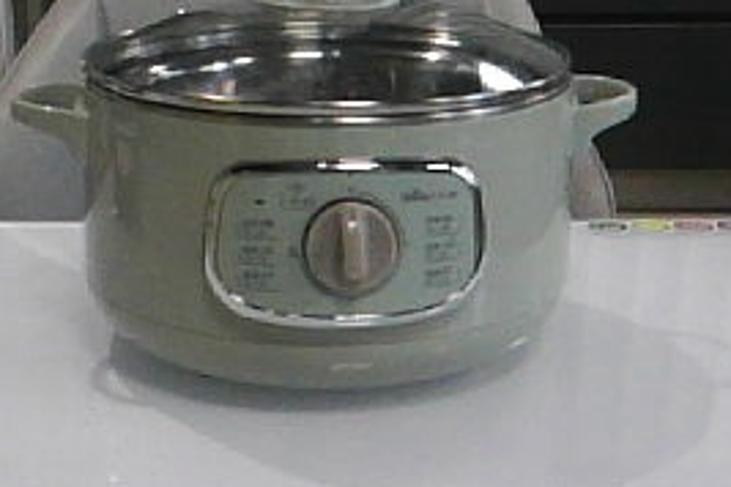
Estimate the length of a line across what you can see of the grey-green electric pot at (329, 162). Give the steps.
Real size ≈ 25.7 cm
Opposite edges: (85, 52), (551, 307)
Size in pixels = √((551 - 85)² + (307 - 52)²) = 531 px
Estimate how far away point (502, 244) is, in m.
0.606
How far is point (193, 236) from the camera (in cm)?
58.5
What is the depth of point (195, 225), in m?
0.582
